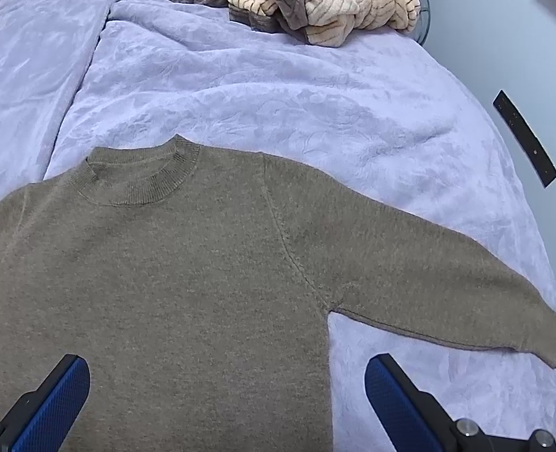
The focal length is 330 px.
does the sweater at (181, 295) sit further than 60 cm away from the lens

nope

Guess how far the point at (278, 49) is from the lens.

The z-distance from the camera to the point at (278, 49) is 54.3 cm.

Does the point at (20, 67) or the point at (359, 441) sit farther from the camera?

Seen from the camera, of the point at (20, 67) and the point at (359, 441) the further one is the point at (20, 67).

How far off is the sweater at (181, 295) from the bedding at (287, 103)?

The bedding at (287, 103) and the sweater at (181, 295) sit about 29.3 cm from each other.

Which object lies further away from the lens, the bedding at (287, 103) or the point at (264, 48)?

Between the bedding at (287, 103) and the point at (264, 48), the object deeper in the scene is the point at (264, 48).

